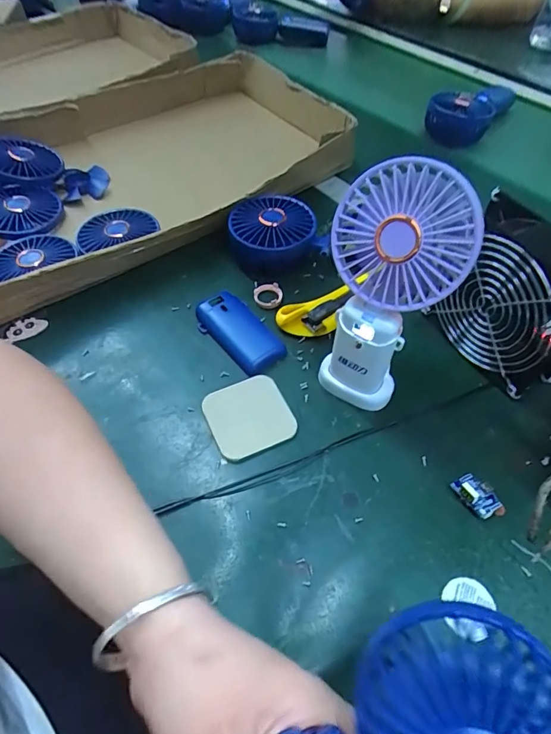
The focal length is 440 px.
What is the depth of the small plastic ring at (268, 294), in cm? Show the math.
Edge pixels: (253, 296), (283, 296)
True size: about 3.0 cm
Apparent size = 283 - 253 = 30 px
Depth = focal length * true size / apparent size = 440 * 3.0 / 30 = 44.0 cm
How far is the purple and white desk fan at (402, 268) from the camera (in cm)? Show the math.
Edge pixels: (455, 168), (320, 382)
True size: about 18.2 cm
Apparent size = sqrt((455 - 320)^2 + (382 - 168)^2) = 253 px
Depth = focal length * true size / apparent size = 440 * 18.2 / 253 = 31.7 cm
